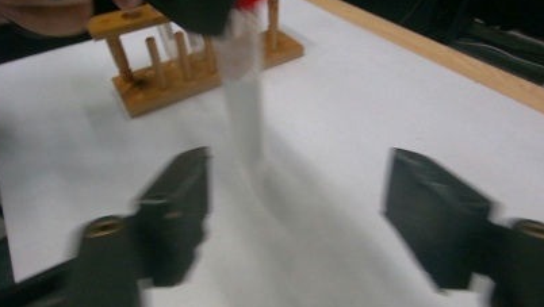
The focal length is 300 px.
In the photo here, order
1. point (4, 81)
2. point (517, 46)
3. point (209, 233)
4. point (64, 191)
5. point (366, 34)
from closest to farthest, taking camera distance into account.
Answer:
point (209, 233) → point (64, 191) → point (4, 81) → point (366, 34) → point (517, 46)

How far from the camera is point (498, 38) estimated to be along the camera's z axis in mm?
1697

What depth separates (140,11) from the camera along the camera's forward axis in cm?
30.1

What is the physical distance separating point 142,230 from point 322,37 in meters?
0.443

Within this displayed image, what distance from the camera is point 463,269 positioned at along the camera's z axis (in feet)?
0.229

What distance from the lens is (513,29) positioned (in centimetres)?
173.7

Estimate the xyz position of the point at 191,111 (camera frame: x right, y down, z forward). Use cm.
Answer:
(-8.9, -4.7, 32.6)

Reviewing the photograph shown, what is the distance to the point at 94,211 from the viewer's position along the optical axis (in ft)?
0.784

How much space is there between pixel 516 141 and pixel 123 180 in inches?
15.28

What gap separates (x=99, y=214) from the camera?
0.780 feet

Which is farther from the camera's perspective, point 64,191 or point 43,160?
point 43,160

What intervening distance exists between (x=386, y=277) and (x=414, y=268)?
23 mm

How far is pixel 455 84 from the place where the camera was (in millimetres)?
370

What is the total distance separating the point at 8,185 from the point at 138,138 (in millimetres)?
114

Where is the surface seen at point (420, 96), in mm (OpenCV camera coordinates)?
(177, -68, 352)

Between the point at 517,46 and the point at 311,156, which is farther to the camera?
the point at 517,46

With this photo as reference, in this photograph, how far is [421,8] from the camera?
137.3cm

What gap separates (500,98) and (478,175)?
0.473ft

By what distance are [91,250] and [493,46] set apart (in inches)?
84.41

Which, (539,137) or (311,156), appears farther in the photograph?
(539,137)

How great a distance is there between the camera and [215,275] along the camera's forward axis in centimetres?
20.8

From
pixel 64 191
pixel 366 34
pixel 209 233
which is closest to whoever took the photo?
pixel 209 233

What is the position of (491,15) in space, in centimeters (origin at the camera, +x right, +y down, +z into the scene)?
(133.1, -83.6, 177.8)
